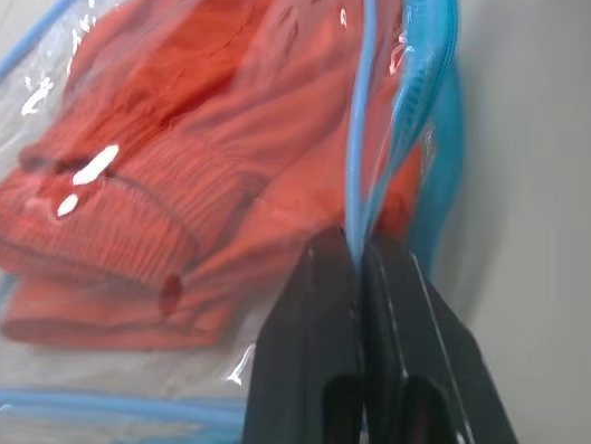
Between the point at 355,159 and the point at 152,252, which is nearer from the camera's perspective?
the point at 355,159

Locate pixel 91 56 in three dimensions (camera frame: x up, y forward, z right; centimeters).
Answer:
(7.0, 18.7, -8.6)

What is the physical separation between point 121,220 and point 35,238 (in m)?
0.032

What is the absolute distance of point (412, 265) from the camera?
0.074 m

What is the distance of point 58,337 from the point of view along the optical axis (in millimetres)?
152

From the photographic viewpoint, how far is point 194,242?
127 millimetres

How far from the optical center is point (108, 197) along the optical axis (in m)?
0.139

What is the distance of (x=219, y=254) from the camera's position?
0.126 metres

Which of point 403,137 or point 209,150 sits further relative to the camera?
point 209,150

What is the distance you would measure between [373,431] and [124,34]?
0.591 ft

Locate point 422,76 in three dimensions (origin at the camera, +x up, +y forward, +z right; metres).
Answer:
(0.032, 0.095, 0.028)

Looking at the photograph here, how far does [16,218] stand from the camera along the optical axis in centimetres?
14.9

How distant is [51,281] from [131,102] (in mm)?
66

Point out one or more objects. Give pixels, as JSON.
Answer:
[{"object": "clear plastic pouch", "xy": [96, 413]}]

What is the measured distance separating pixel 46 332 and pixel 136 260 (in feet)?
0.169

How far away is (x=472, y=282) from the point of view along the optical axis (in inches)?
5.87

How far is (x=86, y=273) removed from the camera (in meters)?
0.138
